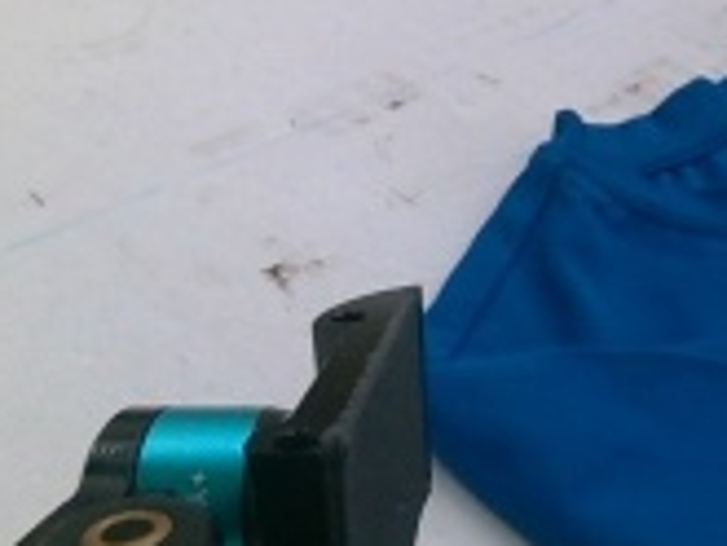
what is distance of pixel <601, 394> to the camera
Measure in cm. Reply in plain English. Close to 18.9 cm.
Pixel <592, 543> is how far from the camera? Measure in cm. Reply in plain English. Maybe 16.5 cm.
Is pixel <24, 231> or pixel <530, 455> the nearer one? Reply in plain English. Pixel <530, 455>, by the look of it.
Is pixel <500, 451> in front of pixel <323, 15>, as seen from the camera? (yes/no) yes
